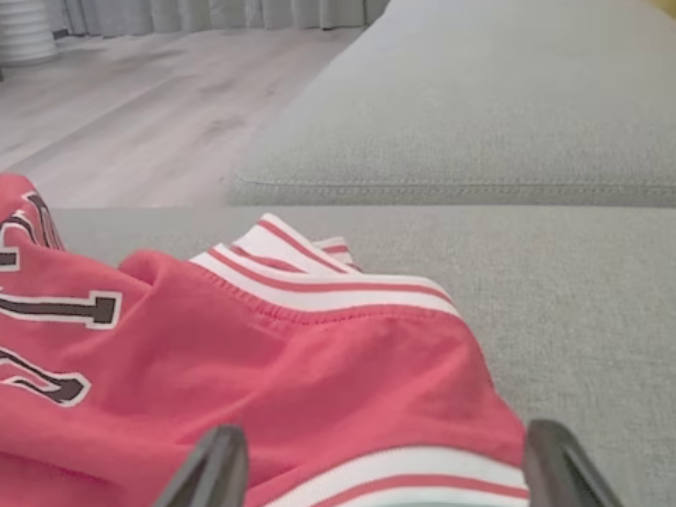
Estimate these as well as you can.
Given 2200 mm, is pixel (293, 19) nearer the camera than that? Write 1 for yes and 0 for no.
0
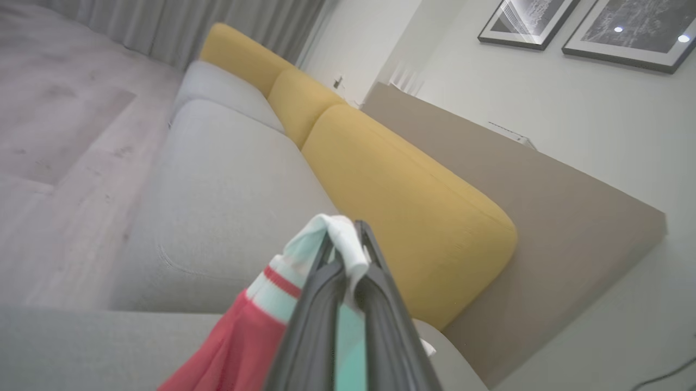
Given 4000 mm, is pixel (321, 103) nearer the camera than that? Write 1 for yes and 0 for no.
1
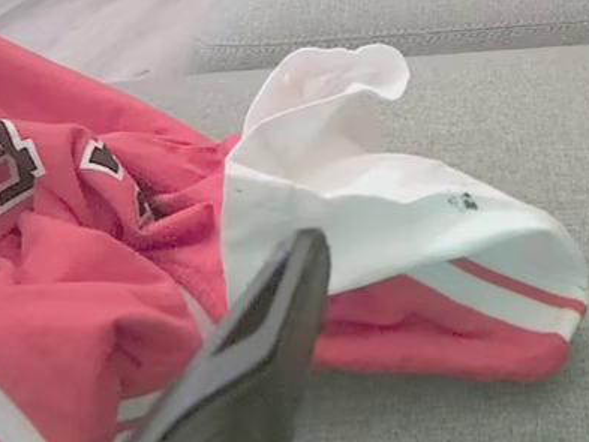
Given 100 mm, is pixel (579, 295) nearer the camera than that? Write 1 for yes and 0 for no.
0
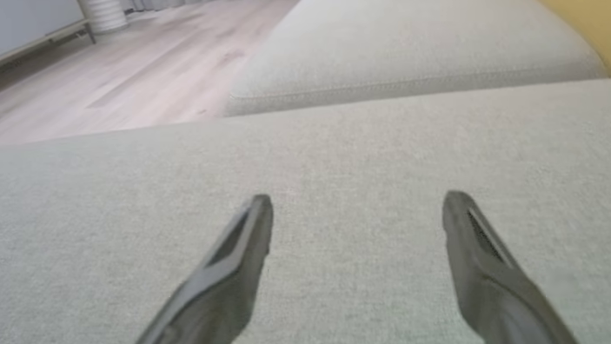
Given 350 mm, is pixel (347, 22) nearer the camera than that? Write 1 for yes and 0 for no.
0
